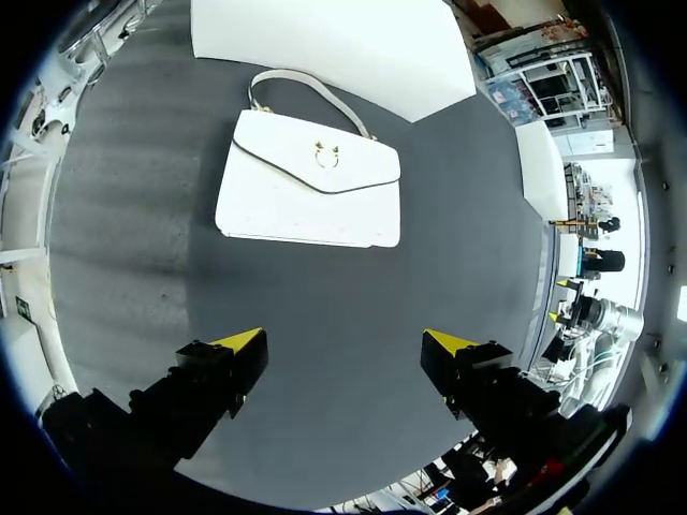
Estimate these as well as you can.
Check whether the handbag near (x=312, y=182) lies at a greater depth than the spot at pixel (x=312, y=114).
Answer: No
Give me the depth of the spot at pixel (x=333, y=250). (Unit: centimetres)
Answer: Approx. 29.8 cm
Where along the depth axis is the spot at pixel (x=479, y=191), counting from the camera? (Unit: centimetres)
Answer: Approx. 45.4 cm
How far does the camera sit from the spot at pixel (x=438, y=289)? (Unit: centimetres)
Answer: Approx. 39.7 cm
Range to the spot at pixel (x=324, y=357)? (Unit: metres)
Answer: Approx. 0.301 m
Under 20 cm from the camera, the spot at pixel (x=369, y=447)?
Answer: No
